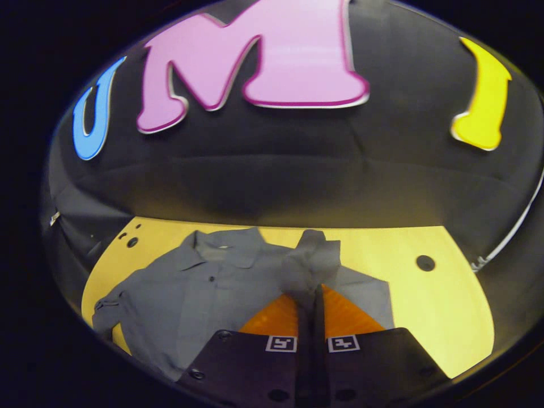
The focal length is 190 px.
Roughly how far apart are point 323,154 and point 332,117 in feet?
0.227

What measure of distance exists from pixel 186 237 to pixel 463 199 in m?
0.717

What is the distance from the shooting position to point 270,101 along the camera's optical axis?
0.650ft

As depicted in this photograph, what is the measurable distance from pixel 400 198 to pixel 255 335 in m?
0.374

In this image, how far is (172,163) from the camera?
0.999 feet

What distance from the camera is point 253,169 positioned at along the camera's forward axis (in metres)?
0.301

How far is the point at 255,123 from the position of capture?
0.230m

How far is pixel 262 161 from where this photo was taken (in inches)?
11.16

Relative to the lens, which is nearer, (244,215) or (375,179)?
(375,179)

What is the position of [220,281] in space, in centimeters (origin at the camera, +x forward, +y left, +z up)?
(32.3, 10.9, -17.1)

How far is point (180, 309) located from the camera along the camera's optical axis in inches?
10.16

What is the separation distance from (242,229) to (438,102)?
1.629 ft

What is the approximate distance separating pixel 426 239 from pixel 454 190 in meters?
0.167

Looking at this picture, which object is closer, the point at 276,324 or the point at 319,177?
the point at 276,324

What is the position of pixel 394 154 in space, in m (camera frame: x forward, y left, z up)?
(0.230, -0.188, 0.093)

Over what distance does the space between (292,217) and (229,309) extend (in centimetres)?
26.0

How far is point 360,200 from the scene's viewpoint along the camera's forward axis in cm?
33.1

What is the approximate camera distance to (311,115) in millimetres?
208

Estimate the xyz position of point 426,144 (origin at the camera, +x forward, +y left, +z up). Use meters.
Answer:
(0.198, -0.240, 0.114)

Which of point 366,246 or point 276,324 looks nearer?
point 276,324

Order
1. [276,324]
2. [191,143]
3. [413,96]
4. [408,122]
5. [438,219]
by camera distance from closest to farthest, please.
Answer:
[276,324] < [413,96] < [408,122] < [191,143] < [438,219]

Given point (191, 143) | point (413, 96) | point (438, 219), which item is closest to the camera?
point (413, 96)

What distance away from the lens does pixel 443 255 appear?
27.7cm
